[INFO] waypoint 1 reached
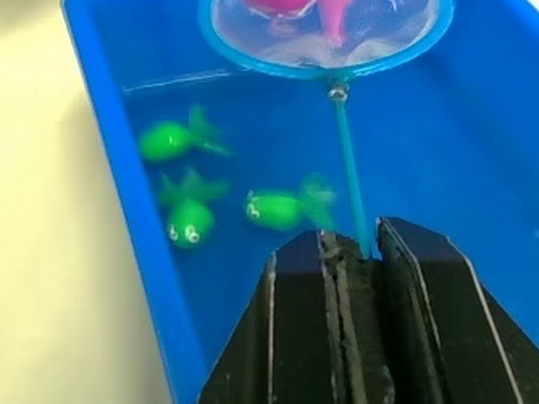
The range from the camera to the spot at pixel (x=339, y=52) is 0.18m.
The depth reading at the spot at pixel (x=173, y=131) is 0.28m.
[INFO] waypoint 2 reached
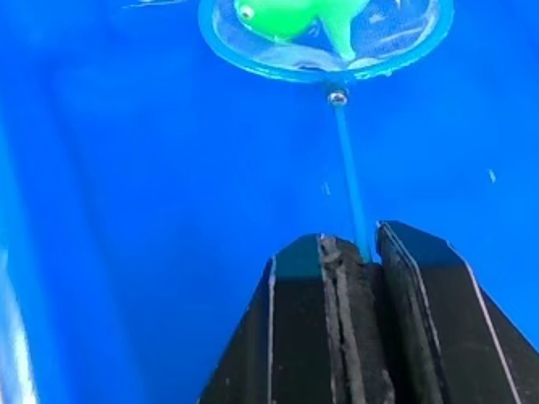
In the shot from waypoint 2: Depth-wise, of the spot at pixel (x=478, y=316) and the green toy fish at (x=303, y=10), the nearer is the spot at pixel (x=478, y=316).
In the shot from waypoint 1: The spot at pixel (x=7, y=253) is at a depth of 0.29m.
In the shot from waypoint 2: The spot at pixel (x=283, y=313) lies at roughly 0.07m from the camera.
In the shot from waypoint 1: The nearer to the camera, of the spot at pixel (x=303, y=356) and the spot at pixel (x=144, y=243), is the spot at pixel (x=303, y=356).
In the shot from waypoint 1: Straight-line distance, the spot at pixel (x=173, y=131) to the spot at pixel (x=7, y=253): 0.09m.
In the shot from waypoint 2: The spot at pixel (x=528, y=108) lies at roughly 0.21m from the camera.
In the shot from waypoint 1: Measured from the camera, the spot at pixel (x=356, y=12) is 0.19m away.
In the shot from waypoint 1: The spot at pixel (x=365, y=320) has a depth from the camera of 0.07m.
